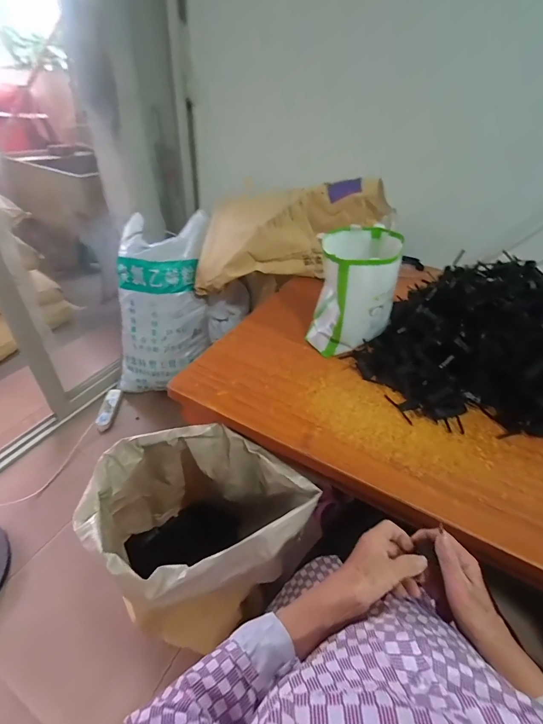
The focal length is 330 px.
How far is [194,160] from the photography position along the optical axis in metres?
1.410

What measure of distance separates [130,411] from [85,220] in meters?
0.946

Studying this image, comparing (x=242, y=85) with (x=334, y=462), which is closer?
(x=334, y=462)

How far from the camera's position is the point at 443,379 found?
652mm

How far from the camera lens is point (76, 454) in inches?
47.81

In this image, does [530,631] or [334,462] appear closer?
[334,462]

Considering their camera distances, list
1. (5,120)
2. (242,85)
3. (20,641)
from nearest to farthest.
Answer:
(20,641) < (242,85) < (5,120)

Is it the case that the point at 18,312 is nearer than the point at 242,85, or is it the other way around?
the point at 18,312

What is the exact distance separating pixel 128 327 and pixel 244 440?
2.766 feet

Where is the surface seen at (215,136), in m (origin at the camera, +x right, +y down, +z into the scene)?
(-0.228, -0.911, 1.350)

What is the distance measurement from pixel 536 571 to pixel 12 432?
160.2cm

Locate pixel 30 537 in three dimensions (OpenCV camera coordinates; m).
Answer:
(-0.725, 0.527, 1.007)

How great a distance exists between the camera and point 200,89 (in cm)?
124.6

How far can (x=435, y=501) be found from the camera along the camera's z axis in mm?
526

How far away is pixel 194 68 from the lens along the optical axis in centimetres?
120.8

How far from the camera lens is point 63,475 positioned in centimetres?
115.8

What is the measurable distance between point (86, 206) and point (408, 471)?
1.712m

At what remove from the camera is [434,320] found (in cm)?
70.1

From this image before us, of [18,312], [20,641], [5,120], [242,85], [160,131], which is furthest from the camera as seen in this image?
[5,120]

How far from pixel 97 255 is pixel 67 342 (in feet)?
1.539

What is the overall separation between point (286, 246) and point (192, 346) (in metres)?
0.567

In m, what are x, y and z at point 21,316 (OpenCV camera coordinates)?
(-0.797, -0.145, 1.065)

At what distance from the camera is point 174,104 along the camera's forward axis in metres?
1.279
